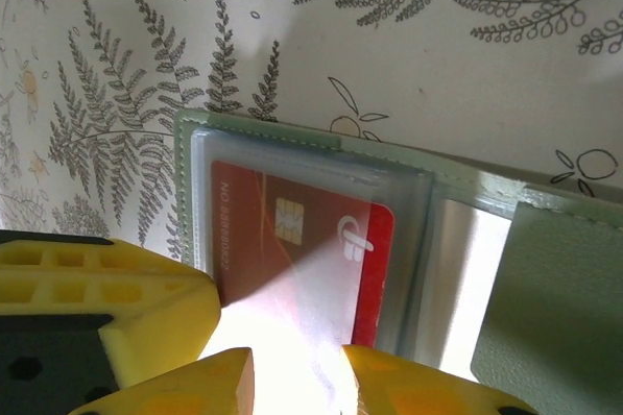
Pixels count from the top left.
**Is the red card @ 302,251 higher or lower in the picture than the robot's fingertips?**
In the picture, the red card @ 302,251 appears higher than the robot's fingertips.

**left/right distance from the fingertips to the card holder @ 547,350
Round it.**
Right: 2 inches.

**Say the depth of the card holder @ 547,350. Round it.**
3 inches.

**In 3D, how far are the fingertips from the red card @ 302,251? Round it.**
1 inch.

